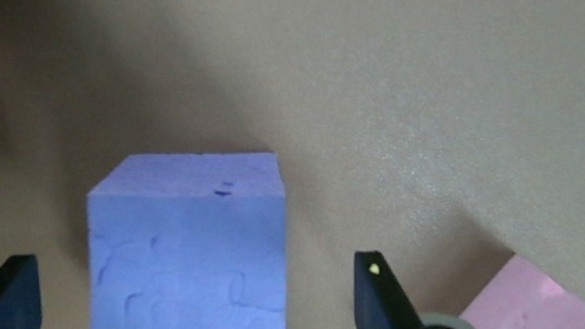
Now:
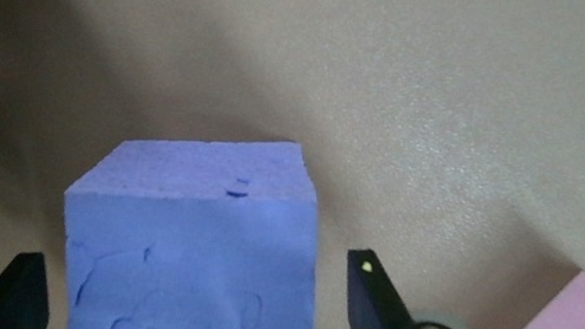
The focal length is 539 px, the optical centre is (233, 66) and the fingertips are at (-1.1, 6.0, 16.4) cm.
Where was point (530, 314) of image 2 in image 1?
[474, 291]
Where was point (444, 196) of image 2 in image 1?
[398, 194]
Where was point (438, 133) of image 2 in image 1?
[392, 142]
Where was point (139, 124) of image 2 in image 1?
[140, 139]
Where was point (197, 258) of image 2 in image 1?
[194, 244]
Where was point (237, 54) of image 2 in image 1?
[222, 80]
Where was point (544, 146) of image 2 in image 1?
[480, 150]
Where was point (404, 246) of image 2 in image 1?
[366, 237]
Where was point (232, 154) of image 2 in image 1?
[219, 163]
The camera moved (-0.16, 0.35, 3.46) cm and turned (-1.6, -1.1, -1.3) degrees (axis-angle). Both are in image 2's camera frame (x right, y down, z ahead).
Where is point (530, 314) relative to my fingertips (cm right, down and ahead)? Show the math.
In image 1: (474, 291)
Lens distortion: small
Without the rotation = (474, 291) rotated by (1.6, 1.1, 1.3) degrees = (479, 281)
Parallax in x = 479 - 530 = -51 px
Pixels from centre = 479 - 233 = 246 px
Depth = (focal length · move right - pixels from centre · move ahead) / parallax = (539 · (-0.16) - 246 · 3.46) / (-51) = (-86.24 - 851.16) / (-51) = -937.4 / (-51) = 18.4 cm
Right of the camera ≈ 10.3 cm
Down from the camera ≈ 8.6 cm
From the fingertips = (right, down, depth) - fingertips = (10.3, 8.6, 18.4) - (-1.1, 6.0, 16.4) = (11.4, 2.6, 2.0) cm
If I closed now, would that point be between the fingertips? no
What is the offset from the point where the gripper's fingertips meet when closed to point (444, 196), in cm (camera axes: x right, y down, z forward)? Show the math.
In image 1: (398, 194)
Lens distortion: small
Without the rotation = (398, 194) rotated by (1.6, 1.1, 1.3) degrees = (406, 183)
Parallax in x = 406 - 444 = -38 px
Pixels from centre = 406 - 233 = 173 px
Depth = (focal length · move right - pixels from centre · move ahead) / parallax = (539 · (-0.16) - 173 · 3.46) / (-38) = (-86.24 - 598.58) / (-38) = -684.82 / (-38) = 18.0 cm
Right of the camera = (x - centre x) · depth / focal length = (444 - 233) · 18.0 / 539 = 7.0 cm
Down from the camera = (y - centre y) · depth / focal length = (196 - 66) · 18.0 / 539 = 4.3 cm
From the fingertips = (right, down, depth) - fingertips = (7.0, 4.3, 18.0) - (-1.1, 6.0, 16.4) = (8.1, -1.7, 1.6) cm
If I closed now, would that point be between the fingertips? no
